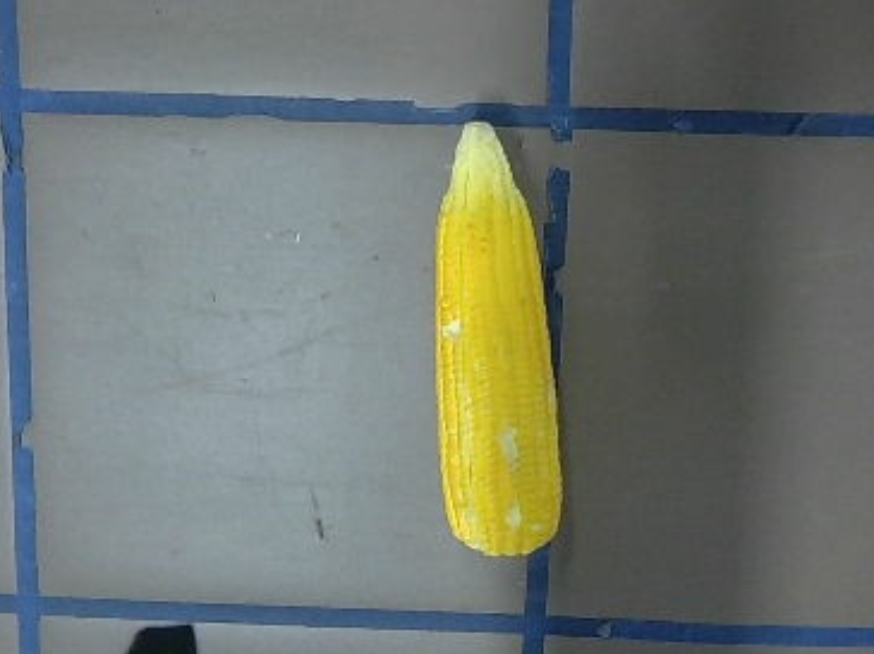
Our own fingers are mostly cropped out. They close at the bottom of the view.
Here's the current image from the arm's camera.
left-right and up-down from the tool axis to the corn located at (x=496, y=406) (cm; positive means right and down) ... 0.9, 3.8
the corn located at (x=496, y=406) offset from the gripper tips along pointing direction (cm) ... 28.9
